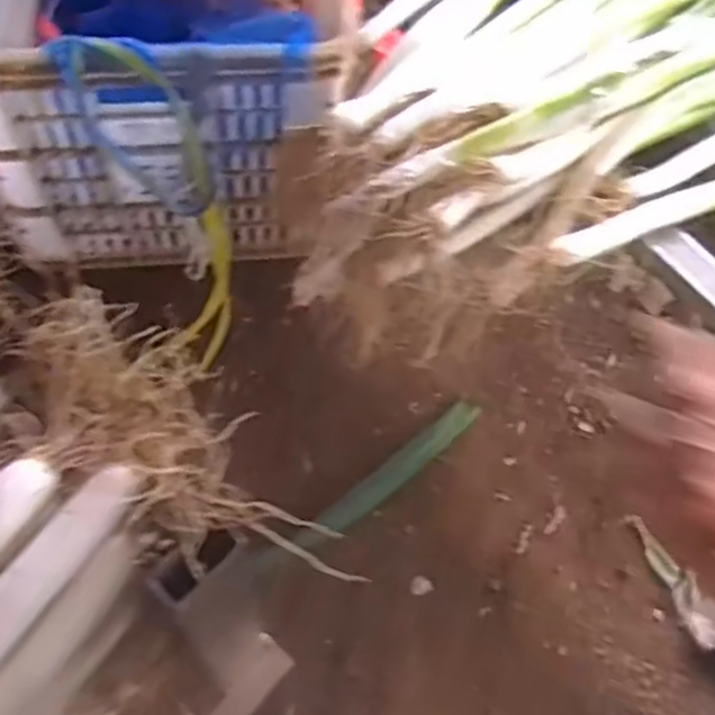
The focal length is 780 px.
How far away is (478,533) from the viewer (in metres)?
0.753

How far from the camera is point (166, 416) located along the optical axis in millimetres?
394

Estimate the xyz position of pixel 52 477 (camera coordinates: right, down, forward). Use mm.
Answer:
(-140, 54, 376)

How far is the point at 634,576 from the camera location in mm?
730

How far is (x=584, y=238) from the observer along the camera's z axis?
22.52 inches

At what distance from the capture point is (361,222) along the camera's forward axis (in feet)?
1.942

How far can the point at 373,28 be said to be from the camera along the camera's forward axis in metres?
0.719

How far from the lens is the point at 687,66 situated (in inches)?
25.28

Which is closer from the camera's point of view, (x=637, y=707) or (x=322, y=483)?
(x=637, y=707)

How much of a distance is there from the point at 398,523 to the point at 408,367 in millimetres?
153

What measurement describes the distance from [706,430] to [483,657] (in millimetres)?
428

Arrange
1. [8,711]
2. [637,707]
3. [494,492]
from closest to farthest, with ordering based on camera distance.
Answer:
[8,711] → [637,707] → [494,492]

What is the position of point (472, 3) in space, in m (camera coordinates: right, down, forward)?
(0.117, -0.359, 0.758)

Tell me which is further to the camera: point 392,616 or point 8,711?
point 392,616

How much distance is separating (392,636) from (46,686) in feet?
1.252

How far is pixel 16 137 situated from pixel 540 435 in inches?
22.18

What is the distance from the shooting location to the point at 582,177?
640 mm

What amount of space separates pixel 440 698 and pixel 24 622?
1.403 feet

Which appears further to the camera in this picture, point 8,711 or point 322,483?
point 322,483

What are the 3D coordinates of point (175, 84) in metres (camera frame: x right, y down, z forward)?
(-0.147, -0.223, 0.627)

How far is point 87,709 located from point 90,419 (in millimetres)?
162

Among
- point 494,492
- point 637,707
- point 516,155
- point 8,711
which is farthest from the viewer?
point 494,492

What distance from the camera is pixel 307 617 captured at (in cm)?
70.9
